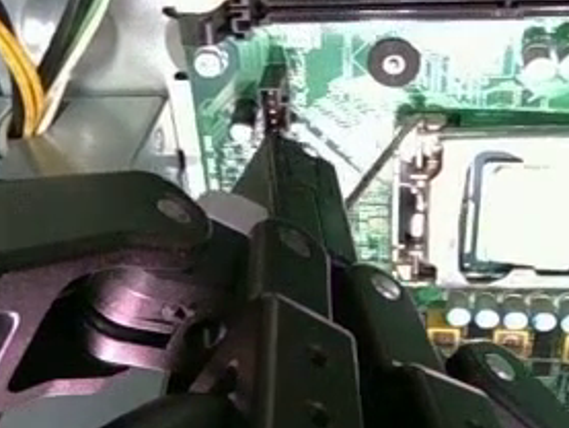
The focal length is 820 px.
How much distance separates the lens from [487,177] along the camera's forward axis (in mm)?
199

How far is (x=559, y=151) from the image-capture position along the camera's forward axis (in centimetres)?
19.2

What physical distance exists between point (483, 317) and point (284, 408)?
0.498ft

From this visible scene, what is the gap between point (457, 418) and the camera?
0.095m

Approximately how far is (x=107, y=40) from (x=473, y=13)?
9.1cm

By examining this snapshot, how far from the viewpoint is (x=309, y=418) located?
8.3 cm

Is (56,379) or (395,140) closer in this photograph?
(56,379)

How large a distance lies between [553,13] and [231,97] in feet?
0.249

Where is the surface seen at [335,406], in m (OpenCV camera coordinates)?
(0.005, 0.021, 0.087)

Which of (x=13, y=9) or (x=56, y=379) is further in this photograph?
(x=13, y=9)

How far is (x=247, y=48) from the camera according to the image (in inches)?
7.63

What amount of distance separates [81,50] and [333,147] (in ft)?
0.217

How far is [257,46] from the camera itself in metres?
0.193

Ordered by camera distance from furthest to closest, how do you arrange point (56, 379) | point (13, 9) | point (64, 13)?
point (13, 9) → point (64, 13) → point (56, 379)

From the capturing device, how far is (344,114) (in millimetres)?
201

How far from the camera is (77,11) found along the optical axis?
182 mm

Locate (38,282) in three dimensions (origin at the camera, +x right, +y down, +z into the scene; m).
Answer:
(-0.028, 0.008, 0.091)

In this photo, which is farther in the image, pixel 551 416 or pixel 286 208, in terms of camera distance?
pixel 286 208

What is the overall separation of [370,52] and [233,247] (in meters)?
0.084

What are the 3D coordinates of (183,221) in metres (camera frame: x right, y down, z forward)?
(-0.014, 0.001, 0.112)

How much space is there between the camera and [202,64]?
0.196 metres

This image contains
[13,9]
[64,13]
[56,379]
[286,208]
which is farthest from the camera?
[13,9]
